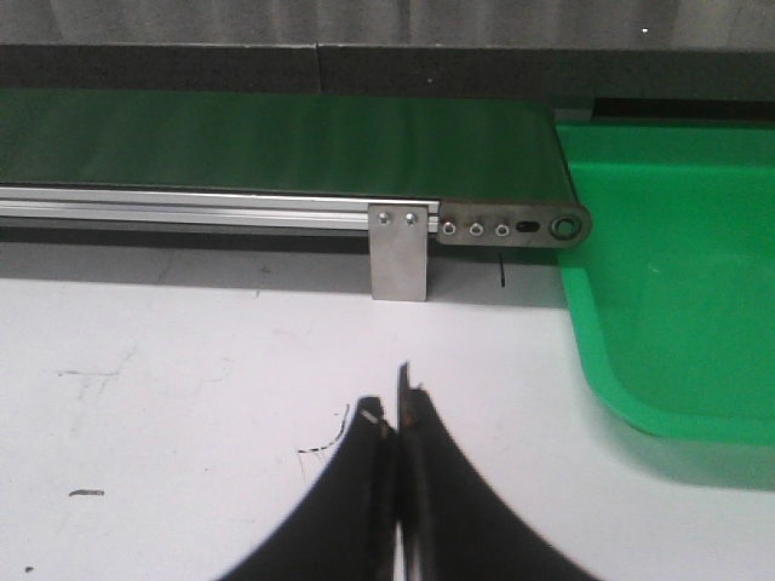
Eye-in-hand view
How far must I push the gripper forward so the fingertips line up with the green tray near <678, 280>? 253 mm.
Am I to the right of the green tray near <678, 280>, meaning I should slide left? No.
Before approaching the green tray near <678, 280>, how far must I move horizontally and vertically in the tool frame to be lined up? Right by 179 mm; down by 63 mm.
